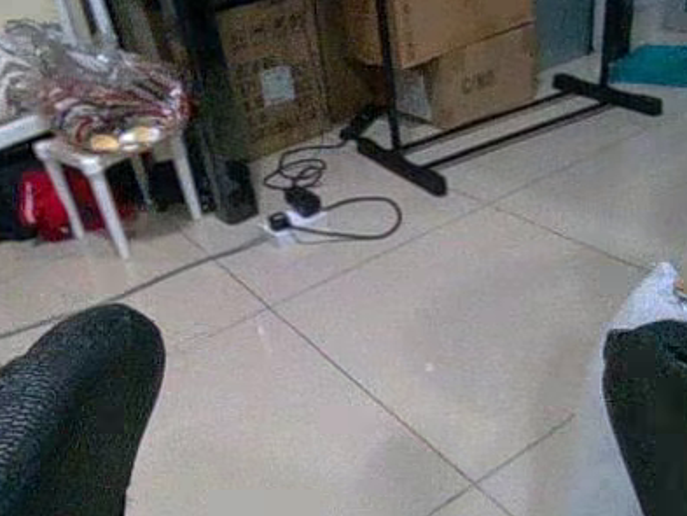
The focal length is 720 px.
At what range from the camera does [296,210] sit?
4.959 feet

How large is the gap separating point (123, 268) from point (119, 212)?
8.74 inches

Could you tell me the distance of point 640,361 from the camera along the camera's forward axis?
9.0 cm

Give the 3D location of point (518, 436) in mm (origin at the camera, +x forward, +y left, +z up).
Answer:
(979, -243, -248)

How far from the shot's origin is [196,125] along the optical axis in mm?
1525

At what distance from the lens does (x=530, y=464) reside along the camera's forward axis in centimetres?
93.7

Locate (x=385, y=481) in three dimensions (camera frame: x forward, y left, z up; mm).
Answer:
(944, -57, -302)

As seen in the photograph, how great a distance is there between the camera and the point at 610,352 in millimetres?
102

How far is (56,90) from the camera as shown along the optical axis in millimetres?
1413

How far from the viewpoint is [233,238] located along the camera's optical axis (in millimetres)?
1550

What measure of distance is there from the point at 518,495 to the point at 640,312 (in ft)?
1.270

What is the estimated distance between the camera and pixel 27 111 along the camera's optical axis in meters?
1.643

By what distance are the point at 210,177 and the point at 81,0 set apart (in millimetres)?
692

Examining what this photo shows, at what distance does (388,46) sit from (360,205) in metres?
0.354

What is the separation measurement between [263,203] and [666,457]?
161.6 centimetres

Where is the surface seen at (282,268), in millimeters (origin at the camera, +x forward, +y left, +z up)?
(1424, 121, -23)

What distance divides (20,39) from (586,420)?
1.359m

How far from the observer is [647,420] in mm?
87
